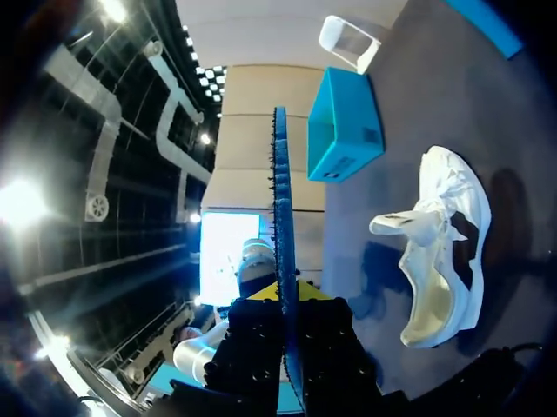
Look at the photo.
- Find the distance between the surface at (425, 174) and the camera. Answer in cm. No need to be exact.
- It's 22 cm away.
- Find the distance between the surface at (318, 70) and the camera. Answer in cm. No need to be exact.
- That's 204 cm.
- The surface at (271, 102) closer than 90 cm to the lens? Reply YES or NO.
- NO
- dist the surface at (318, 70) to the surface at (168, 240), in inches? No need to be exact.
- I get 214 in.
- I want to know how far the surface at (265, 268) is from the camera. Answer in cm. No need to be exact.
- Around 29 cm.
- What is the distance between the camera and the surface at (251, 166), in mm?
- Around 2343 mm.
